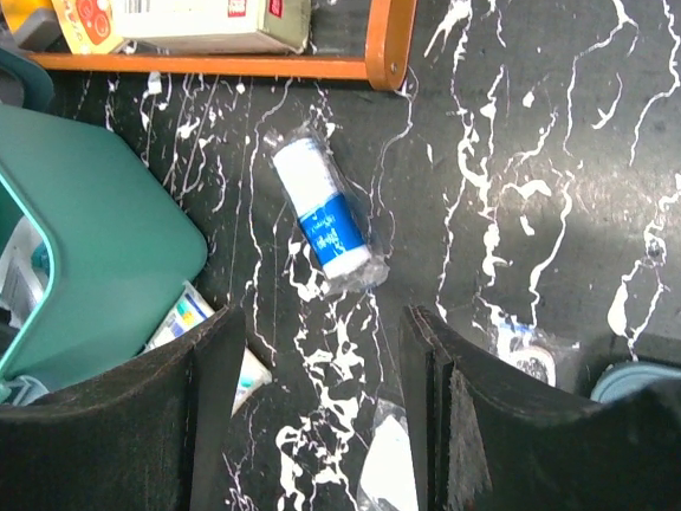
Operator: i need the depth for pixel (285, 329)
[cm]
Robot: About 32.1 cm
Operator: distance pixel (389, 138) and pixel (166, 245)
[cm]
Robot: About 15.6 cm
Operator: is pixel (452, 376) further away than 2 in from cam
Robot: Yes
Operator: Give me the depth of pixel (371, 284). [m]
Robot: About 0.282 m
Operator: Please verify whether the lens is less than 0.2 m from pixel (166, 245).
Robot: No
